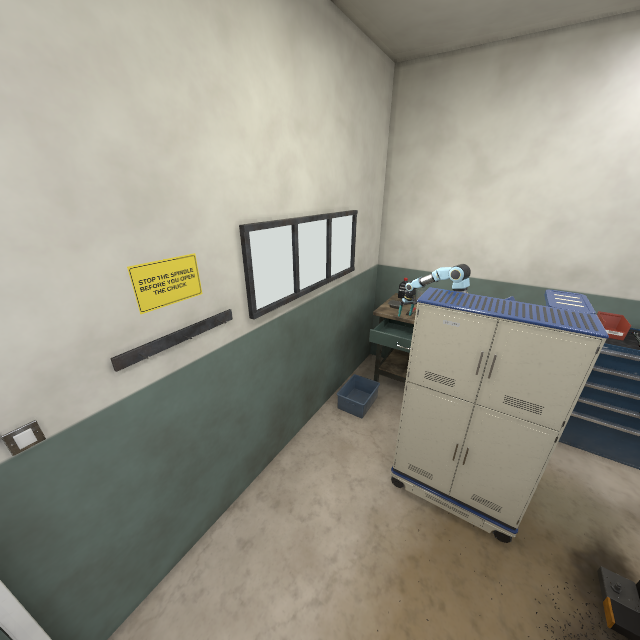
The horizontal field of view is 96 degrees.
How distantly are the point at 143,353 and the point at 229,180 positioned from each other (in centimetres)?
89.2

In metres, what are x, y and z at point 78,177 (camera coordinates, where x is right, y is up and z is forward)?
(-0.774, 0.456, 0.924)

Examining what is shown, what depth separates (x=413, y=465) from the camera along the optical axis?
192.7cm

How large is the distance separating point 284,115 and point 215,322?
120.5 cm

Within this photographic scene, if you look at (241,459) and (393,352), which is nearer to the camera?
(241,459)

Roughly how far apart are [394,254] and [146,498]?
9.502ft

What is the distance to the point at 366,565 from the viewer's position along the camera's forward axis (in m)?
1.676

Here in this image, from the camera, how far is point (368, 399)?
2.719 metres

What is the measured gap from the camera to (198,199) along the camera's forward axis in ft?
4.219

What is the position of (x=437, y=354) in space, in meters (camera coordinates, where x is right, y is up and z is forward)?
(0.635, -0.187, 1.560)

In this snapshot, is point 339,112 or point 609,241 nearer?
point 339,112

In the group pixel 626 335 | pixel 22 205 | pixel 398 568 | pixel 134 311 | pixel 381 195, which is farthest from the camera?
pixel 381 195

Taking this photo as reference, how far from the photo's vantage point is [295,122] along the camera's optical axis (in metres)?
1.688

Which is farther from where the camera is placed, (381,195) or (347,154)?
(381,195)

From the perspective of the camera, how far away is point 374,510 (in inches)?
77.21

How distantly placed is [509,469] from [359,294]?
1.943 metres

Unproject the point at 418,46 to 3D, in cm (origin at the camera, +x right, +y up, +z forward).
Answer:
(77.2, 214.2, 226.0)

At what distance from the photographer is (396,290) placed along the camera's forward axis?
330.0 cm

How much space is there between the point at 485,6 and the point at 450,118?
754mm

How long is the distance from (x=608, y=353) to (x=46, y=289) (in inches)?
124.96

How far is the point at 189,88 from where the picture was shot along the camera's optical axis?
1.148 m

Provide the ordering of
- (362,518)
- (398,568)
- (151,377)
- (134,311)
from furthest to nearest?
(362,518), (398,568), (151,377), (134,311)

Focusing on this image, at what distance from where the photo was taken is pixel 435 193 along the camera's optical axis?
274.6cm
